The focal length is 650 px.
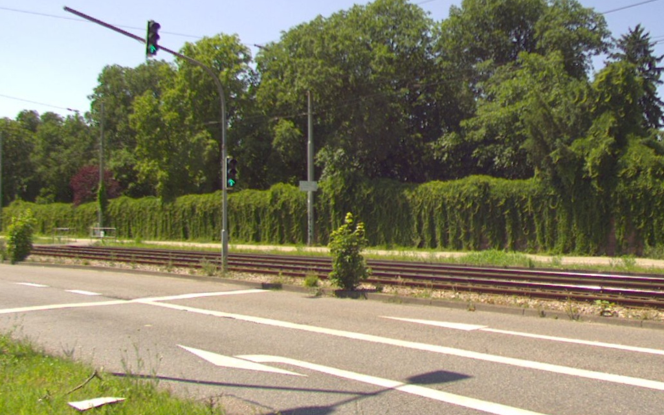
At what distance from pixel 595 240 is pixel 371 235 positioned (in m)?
11.5

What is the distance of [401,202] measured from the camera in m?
29.6

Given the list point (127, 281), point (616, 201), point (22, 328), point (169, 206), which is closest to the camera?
point (22, 328)

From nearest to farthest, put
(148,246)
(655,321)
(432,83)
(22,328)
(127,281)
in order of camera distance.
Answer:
(655,321) → (22,328) → (127,281) → (432,83) → (148,246)

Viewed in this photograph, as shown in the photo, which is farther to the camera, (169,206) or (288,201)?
(169,206)

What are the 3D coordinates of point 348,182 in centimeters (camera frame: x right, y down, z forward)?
(89, -116, 3190)

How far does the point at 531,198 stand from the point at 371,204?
28.7 feet

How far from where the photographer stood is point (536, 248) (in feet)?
80.0

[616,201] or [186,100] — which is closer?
[616,201]

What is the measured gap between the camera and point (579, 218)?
22796 mm

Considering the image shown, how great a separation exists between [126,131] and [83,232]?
9.30 metres

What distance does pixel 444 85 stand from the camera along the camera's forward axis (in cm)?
3485

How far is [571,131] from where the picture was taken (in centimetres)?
2356

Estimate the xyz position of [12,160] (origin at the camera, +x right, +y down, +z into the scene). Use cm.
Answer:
(-3874, -555, 8602)

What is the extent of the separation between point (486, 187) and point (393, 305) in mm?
15015

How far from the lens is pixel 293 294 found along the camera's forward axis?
48.2 feet

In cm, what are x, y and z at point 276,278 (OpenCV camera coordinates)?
(-153, 196, 1874)

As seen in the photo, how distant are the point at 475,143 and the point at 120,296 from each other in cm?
2479

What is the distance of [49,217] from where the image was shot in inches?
2460

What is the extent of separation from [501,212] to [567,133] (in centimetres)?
410

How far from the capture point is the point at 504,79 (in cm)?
3165

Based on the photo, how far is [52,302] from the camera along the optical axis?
13368mm
